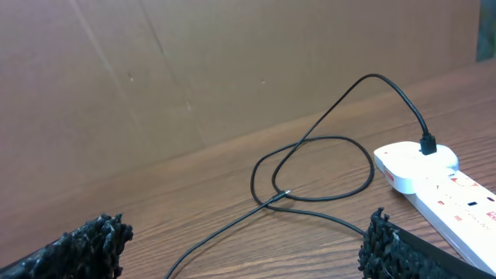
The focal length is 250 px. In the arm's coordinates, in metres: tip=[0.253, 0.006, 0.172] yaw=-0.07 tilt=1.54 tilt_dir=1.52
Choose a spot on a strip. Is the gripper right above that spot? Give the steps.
Strip: at (442, 182)
Going straight down, the gripper lands: below the picture
Offset right in the picture: about 0.172 m
Offset up in the picture: about 0.156 m
Picture right, in the arm's axes = (cos(yaw), sin(yaw)) = (cos(-0.07), sin(-0.07)) = (0.998, -0.070)
Picture up, in the arm's axes = (-sin(yaw), cos(yaw)) = (0.070, 0.998)
Move = offset right * picture right + offset up * picture up = 0.172 * (0.998, -0.070) + 0.156 * (0.070, 0.998) = (0.183, 0.144) m
Target = tip + move = (0.253, 0.006) + (0.183, 0.144) = (0.436, 0.150) m
Length of the move = sqrt(0.183^2 + 0.144^2) = 0.233 m
Lined up (within 0.02 m)? 0.233 >= 0.02, so no
